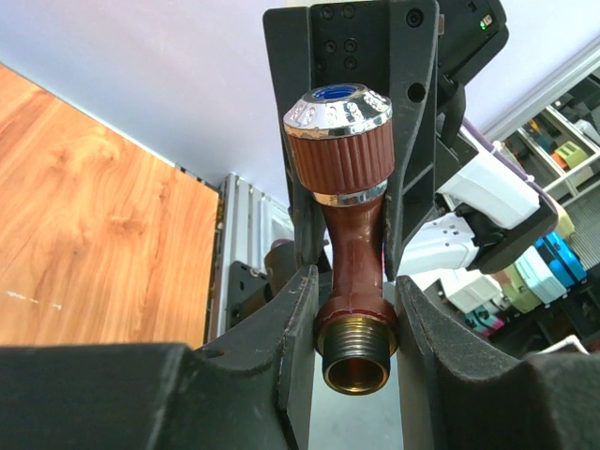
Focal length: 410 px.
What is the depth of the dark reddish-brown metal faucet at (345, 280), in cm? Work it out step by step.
Actual size ≈ 10.0 cm
Edges: (335, 85), (352, 393)
Apparent size = √((352 − 335)² + (393 − 85)²) = 308 px
Distance from the camera = focal length × actual size ÷ apparent size = 410 × 10.0 ÷ 308 = 13.3 cm
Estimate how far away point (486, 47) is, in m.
0.271
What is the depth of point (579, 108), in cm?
430.0
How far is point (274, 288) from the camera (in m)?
0.458
